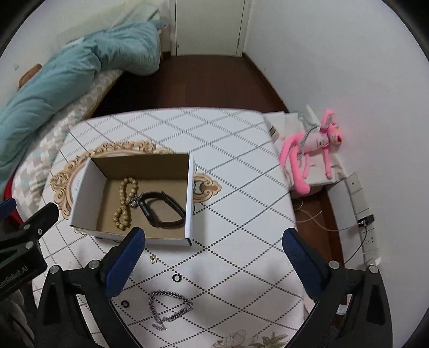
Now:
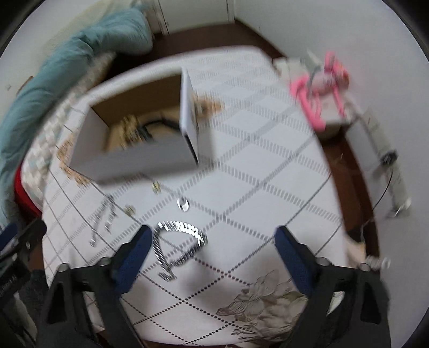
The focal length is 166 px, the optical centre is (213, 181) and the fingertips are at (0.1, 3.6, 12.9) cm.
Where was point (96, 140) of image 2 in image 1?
[96, 194]
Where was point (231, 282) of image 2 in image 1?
[209, 335]
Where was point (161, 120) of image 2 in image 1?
[161, 195]
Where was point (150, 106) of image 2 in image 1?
[152, 175]
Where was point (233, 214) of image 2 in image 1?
[216, 288]
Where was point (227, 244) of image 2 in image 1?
[209, 310]
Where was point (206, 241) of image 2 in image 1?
[192, 307]
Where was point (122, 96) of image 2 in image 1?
[126, 159]
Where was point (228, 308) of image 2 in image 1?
out of view
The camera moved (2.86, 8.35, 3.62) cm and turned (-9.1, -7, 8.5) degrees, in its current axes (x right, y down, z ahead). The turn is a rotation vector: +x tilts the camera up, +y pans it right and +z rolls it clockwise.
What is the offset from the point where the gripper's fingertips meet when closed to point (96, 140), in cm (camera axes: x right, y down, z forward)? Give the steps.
Match in image 1: (96, 194)
Lens distortion: too large to triangulate
Depth by eye ≈ 22.8 cm
Right of the camera ≈ -20.2 cm
Down from the camera ≈ -7.3 cm
Offset = (right, down, depth) - fingertips = (-20.2, -7.3, 22.8) - (0.1, 3.6, 12.9) = (-20.3, -10.9, 9.9) cm
Would closing now pinch that exact spot? no
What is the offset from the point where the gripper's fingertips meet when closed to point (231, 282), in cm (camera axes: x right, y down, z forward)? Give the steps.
Match in image 1: (209, 335)
Lens distortion: too large to triangulate
Depth by eye ≈ 16.3 cm
Right of the camera ≈ 2.1 cm
Down from the camera ≈ 11.4 cm
Offset = (right, down, depth) - fingertips = (2.1, 11.4, 16.3) - (0.1, 3.6, 12.9) = (2.0, 7.8, 3.4) cm
Would closing now pinch that exact spot? no
